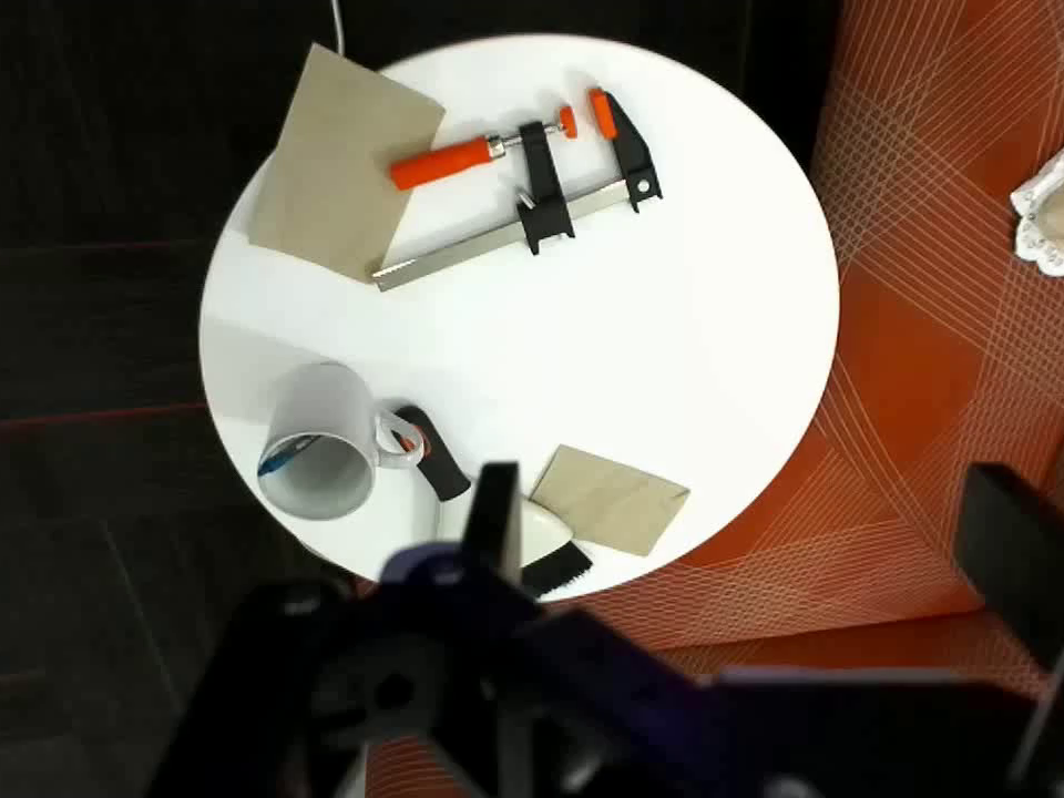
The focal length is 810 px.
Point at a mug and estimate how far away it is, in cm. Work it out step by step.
Position in the image: (324, 456)
Endpoints: (276, 505), (374, 399)
Size in the image = √((374 − 276)² + (505 − 399)²) = 144 px
Real size ≈ 12.3 cm
Depth = focal length × real size ÷ size in the image = 810 × 12.3 ÷ 144 = 69.2 cm
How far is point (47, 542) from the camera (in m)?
1.552
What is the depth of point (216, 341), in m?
0.699
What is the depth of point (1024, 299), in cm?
116.4
